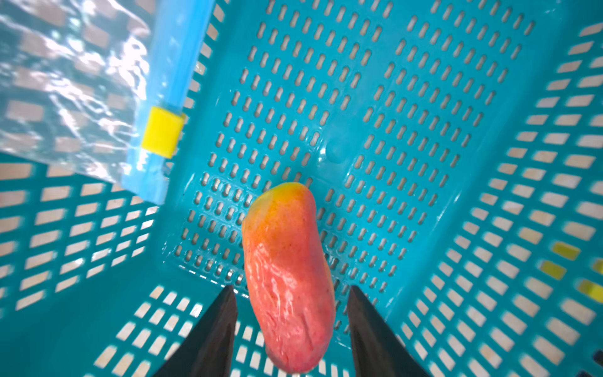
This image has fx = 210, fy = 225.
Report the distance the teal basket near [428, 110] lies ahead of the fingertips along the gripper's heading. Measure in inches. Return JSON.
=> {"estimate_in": 3.5}
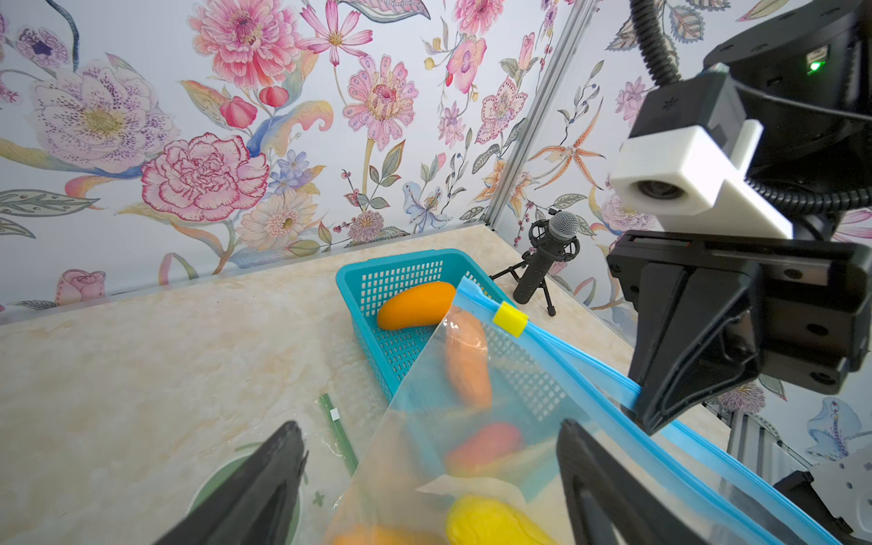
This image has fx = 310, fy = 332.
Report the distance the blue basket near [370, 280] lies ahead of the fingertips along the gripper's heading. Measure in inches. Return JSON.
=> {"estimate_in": 14.2}
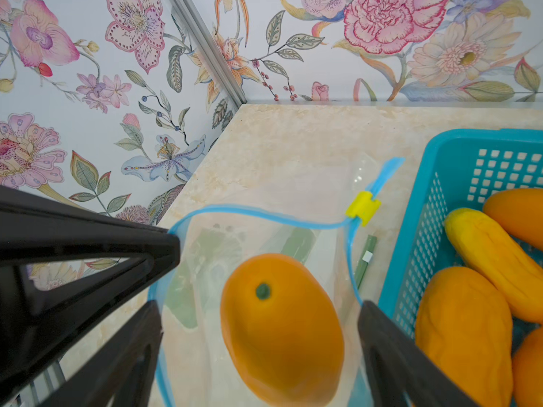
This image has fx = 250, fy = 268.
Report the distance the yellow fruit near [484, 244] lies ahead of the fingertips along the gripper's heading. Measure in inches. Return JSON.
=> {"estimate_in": 5.6}
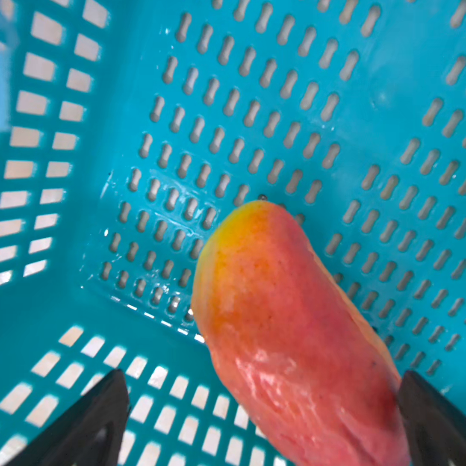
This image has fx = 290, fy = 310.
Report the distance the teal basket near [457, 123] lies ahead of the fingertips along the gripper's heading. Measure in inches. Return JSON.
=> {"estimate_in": 2.3}
